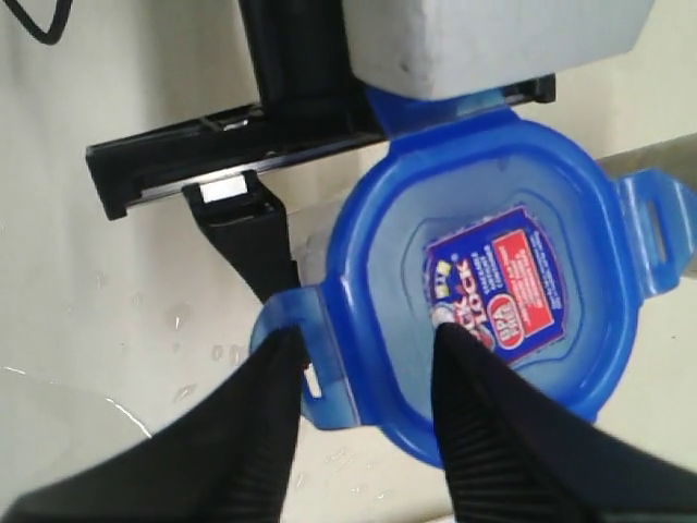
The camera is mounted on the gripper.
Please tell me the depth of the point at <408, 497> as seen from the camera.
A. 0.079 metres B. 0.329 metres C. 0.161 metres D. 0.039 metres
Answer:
B.
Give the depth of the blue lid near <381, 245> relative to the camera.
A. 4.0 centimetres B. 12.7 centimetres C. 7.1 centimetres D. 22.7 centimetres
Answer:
B.
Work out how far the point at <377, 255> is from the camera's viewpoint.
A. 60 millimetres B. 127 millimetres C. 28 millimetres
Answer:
B.
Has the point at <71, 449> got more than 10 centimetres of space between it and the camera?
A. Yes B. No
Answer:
A.
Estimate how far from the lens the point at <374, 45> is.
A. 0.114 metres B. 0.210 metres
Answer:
A.
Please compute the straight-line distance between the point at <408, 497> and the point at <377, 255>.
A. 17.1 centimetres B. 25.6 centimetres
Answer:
B.
